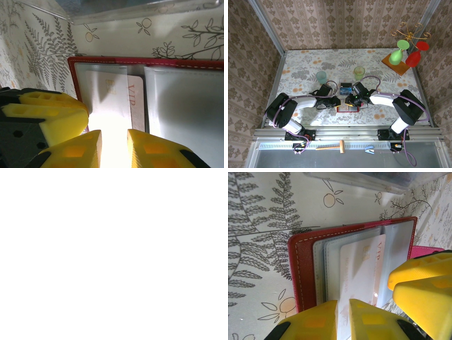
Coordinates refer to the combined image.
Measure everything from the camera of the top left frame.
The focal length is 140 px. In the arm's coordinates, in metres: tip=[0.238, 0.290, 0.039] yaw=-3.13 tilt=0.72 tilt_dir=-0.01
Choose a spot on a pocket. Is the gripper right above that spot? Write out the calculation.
Pocket: pixel (112, 101)
Spot straight below the gripper: (130, 121)
Gap right in the picture ≈ -0.018 m
Gap up in the picture ≈ 0.011 m
Picture right, in the arm's axes = (cos(yaw), sin(yaw)) = (cos(-3.13), sin(-3.13)) = (-1.000, -0.012)
Picture up, in the arm's axes = (-sin(yaw), cos(yaw)) = (0.012, -1.000)
Move = gap right × picture right + gap up × picture up = -0.018 × (-1.000, -0.012) + 0.011 × (0.012, -1.000) = (0.018, -0.011) m
Goal = tip + move = (0.238, 0.290) + (0.018, -0.011) = (0.256, 0.279) m
Length of the move = √(0.018² + (-0.011)²) = 0.021 m
Lined up (within 0.02 m)? 0.021 ≥ 0.02, so no
